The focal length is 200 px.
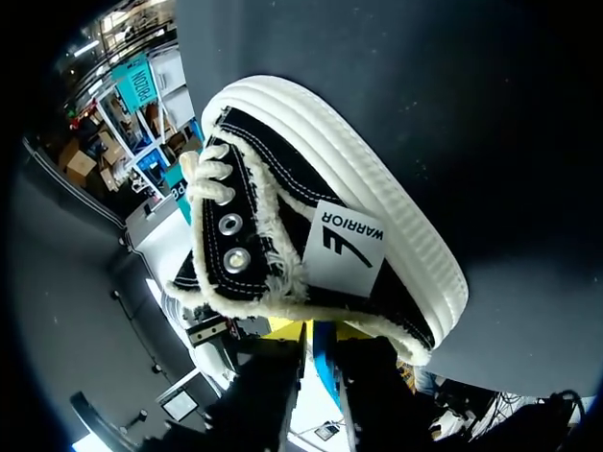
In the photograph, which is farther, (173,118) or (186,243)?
(186,243)

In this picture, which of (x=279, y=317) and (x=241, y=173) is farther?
(x=241, y=173)

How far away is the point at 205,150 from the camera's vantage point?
4.51 inches

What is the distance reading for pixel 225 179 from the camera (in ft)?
0.345

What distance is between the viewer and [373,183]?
0.304ft

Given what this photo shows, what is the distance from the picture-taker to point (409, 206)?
0.092 meters

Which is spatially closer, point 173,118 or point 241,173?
point 241,173

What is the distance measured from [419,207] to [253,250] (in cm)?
8.7

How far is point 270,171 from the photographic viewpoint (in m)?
0.101

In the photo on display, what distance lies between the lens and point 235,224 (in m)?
0.095

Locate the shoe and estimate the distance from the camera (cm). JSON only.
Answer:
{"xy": [321, 228], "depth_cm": 9.2}

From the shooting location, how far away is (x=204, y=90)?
0.839 ft

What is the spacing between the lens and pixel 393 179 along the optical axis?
0.312 ft

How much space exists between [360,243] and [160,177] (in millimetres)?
2930

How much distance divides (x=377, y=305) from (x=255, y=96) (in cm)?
13.4

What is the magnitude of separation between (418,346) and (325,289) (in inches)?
2.56

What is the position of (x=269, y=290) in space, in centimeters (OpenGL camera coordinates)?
(-1.4, -2.7, -8.1)

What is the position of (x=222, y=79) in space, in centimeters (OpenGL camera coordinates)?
(-9.8, 17.9, -18.3)
